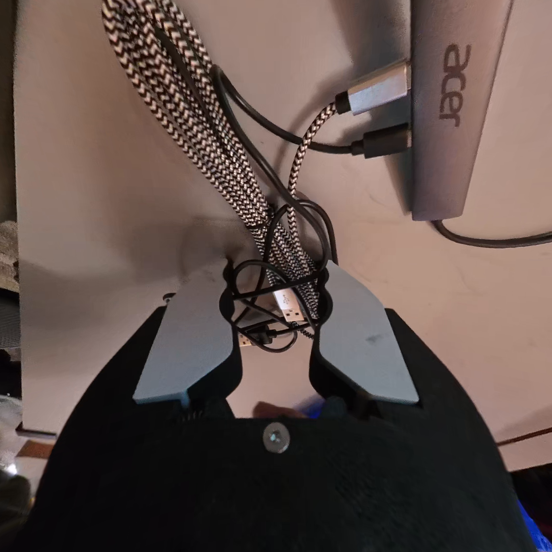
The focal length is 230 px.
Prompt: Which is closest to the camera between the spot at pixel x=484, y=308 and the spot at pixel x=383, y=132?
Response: The nearer to the camera, of the spot at pixel x=484, y=308 and the spot at pixel x=383, y=132, is the spot at pixel x=383, y=132.

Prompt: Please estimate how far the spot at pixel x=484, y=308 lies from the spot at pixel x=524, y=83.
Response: The spot at pixel x=484, y=308 and the spot at pixel x=524, y=83 sit about 13.7 cm from each other.

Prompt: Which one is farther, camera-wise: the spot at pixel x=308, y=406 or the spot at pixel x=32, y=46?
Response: Of the two, the spot at pixel x=308, y=406 and the spot at pixel x=32, y=46, the farther is the spot at pixel x=308, y=406.

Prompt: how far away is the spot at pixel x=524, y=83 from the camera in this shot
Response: In camera coordinates, the spot at pixel x=524, y=83 has a depth of 9.2 cm.

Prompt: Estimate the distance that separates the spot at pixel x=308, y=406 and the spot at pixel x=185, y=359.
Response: Taking depth into account, the spot at pixel x=308, y=406 and the spot at pixel x=185, y=359 are 24.3 cm apart.

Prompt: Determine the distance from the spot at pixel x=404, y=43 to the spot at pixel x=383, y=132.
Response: A string stretched from the spot at pixel x=404, y=43 to the spot at pixel x=383, y=132 would measure 3.1 cm.

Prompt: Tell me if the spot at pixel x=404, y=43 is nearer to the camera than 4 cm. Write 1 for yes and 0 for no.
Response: 0

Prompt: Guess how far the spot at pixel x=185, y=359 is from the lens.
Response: Measured from the camera, the spot at pixel x=185, y=359 is 7.1 cm away.

